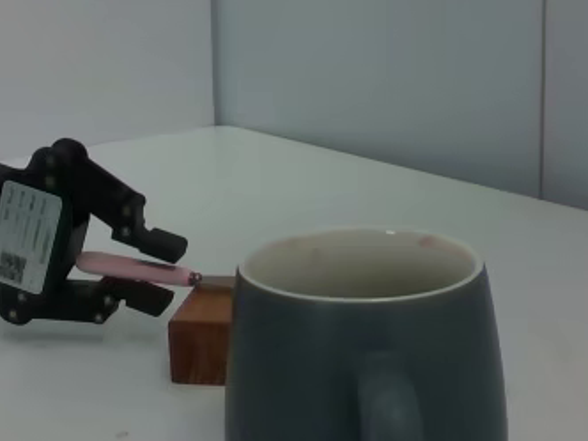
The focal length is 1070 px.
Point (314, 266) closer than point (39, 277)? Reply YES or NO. YES
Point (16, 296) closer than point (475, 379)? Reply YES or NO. NO
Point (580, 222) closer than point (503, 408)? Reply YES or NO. NO
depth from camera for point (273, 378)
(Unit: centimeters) 31.9
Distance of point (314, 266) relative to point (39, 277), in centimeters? 17.5
